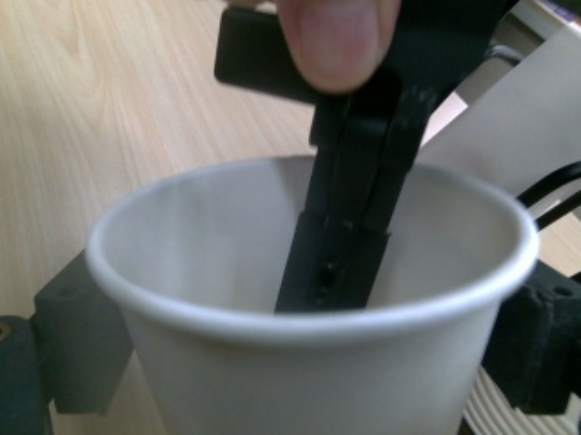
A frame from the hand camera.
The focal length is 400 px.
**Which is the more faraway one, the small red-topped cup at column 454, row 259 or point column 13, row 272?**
No small red-topped cup visible.

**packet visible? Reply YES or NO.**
NO.

**Give the pixel coordinates of a paper cup.**
column 307, row 372

